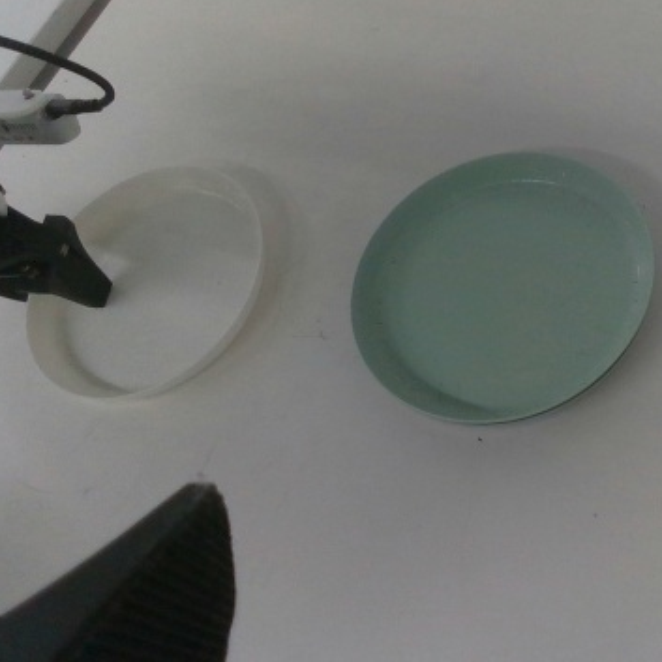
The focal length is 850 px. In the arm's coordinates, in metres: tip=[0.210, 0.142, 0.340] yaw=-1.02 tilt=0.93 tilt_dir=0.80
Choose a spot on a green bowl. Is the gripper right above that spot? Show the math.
Green bowl: at (505, 284)
Spot straight below the gripper: below the image
Error right in the image ~ -0.070 m
Error up in the image ~ 0.257 m
Image right, in the arm's axes = (cos(yaw), sin(yaw)) = (cos(-1.02), sin(-1.02)) = (0.523, -0.852)
Image up, in the arm's axes = (-sin(yaw), cos(yaw)) = (0.852, 0.523)
Move = error right * image right + error up * image up = -0.070 * (0.523, -0.852) + 0.257 * (0.852, 0.523) = (0.182, 0.194) m
Target = tip + move = (0.210, 0.142) + (0.182, 0.194) = (0.392, 0.336) m
Length of the move = sqrt(0.182**2 + 0.194**2) = 0.266 m
Lined up (within 0.02 m)? 0.266 >= 0.02, so no
